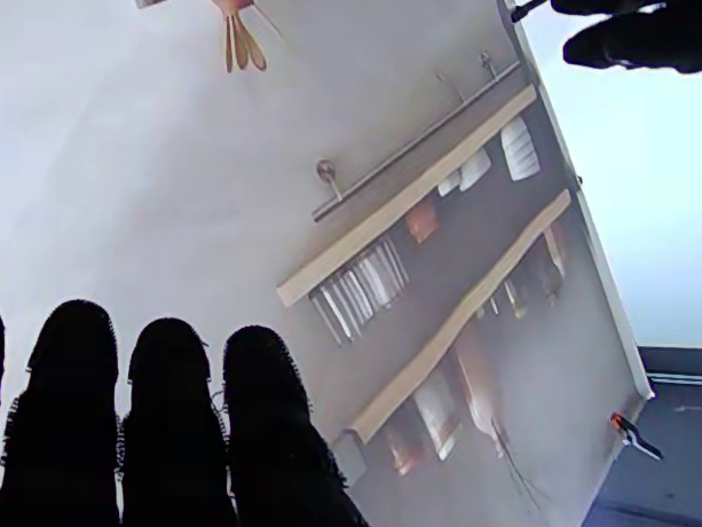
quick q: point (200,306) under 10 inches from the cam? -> No
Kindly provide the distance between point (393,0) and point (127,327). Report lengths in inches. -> About 26.0 inches, straight-line.
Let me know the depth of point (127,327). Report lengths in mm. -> It's 647 millimetres away.
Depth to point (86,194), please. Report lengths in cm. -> Estimated at 62.1 centimetres.
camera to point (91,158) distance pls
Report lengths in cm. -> Close to 62.7 centimetres.
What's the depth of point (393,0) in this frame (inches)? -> The depth is 39.3 inches.
